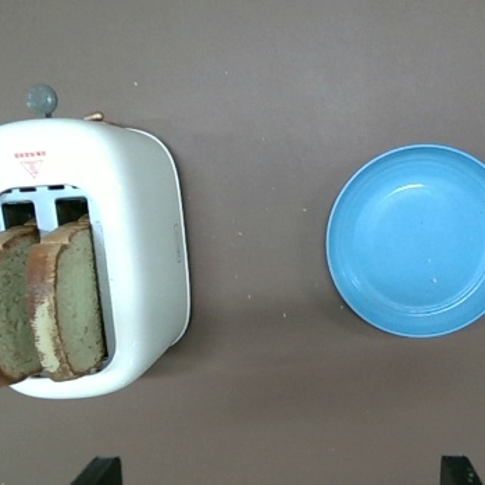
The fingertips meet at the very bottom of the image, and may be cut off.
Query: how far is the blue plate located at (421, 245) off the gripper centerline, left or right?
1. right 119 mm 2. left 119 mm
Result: 1
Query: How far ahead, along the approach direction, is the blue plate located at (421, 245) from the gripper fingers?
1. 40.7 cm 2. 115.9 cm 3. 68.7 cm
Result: 1
